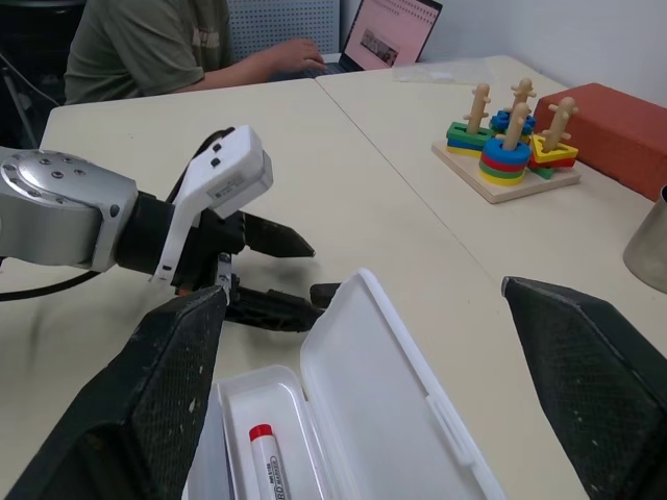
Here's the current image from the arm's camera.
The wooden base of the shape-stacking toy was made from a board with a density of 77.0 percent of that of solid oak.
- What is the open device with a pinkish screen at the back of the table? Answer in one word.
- Laptop
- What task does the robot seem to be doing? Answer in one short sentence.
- The robot arms seem to be opening or closing the lid of a white case with a marker inside.
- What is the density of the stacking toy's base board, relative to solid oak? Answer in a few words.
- 77.0 percent
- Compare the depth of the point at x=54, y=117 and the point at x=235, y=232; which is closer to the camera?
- the point at x=235, y=232
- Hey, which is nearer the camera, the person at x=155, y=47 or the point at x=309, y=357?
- the point at x=309, y=357
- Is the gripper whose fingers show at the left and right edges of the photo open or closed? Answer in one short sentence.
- The gripper is open.
